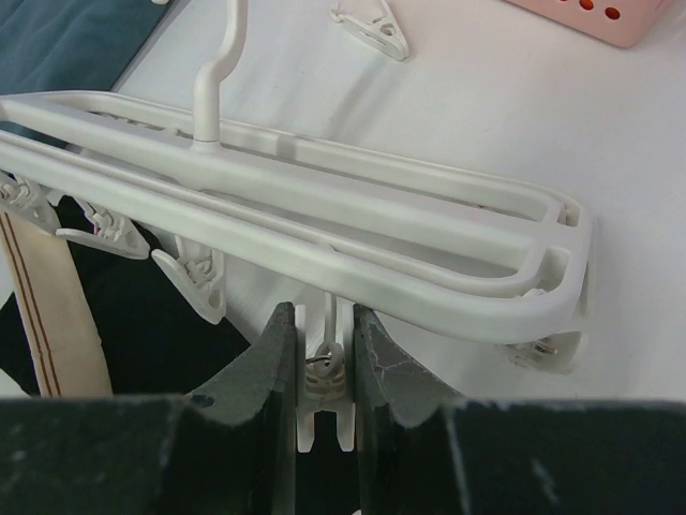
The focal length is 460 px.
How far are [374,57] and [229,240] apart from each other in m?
0.21

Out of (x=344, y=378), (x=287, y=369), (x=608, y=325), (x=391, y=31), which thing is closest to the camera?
(x=287, y=369)

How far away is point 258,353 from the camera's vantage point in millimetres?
99

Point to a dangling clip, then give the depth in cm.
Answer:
(325, 402), 13.2 cm

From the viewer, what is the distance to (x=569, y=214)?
23.2 cm

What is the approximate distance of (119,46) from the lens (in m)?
0.36

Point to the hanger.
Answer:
(256, 205)

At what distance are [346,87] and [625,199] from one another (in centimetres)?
17.8

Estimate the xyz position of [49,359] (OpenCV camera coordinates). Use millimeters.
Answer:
(-168, 59, 259)

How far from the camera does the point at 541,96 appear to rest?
0.882 ft

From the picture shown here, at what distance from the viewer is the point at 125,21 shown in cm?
35.7

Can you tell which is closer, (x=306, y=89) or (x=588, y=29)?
(x=588, y=29)

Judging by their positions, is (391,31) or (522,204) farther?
(391,31)

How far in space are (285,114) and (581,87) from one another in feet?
0.59

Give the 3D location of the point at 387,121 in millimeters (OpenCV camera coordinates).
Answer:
(28, -85, 291)

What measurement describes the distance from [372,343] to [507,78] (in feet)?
0.76

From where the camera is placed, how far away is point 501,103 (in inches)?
10.79

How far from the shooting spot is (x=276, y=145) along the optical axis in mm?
245

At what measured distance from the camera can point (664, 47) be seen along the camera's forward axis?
25.9 centimetres
